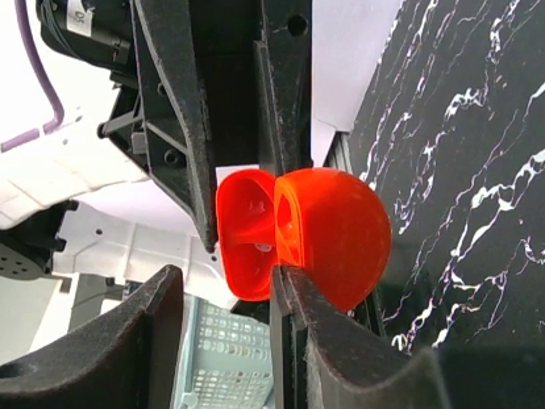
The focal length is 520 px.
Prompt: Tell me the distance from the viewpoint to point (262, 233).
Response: 16.1 cm

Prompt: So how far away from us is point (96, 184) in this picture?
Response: 38.9 cm

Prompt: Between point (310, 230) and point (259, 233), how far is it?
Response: 2.6 cm

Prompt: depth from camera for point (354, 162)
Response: 72.4 cm

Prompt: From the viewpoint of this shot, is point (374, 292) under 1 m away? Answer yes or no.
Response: yes

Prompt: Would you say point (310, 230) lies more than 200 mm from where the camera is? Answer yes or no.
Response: no

